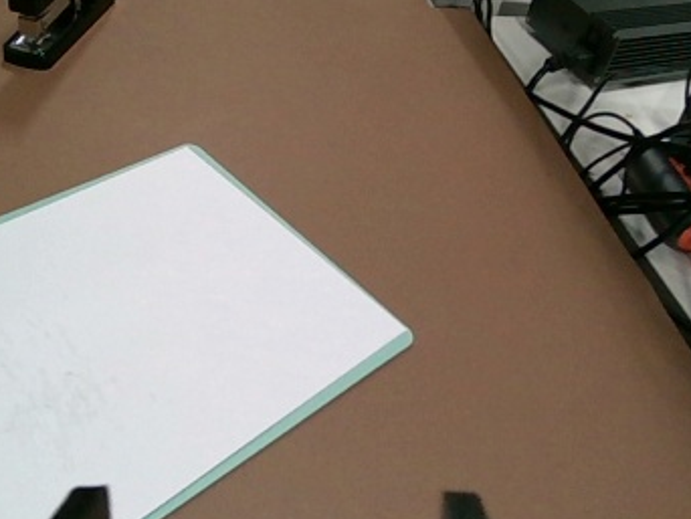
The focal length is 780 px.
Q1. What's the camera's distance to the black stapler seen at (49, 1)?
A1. 0.580 metres.

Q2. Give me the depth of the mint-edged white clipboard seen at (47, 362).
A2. 0.402 metres.

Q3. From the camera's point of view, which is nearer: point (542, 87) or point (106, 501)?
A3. Point (106, 501).

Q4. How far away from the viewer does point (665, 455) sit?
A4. 0.428 metres.

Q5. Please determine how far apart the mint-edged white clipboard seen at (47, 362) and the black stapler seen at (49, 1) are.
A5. 0.313 metres.

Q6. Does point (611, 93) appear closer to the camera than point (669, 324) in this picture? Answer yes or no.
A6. No.

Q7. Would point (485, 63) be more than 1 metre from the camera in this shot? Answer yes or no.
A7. No.

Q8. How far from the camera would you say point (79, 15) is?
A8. 0.633 metres.

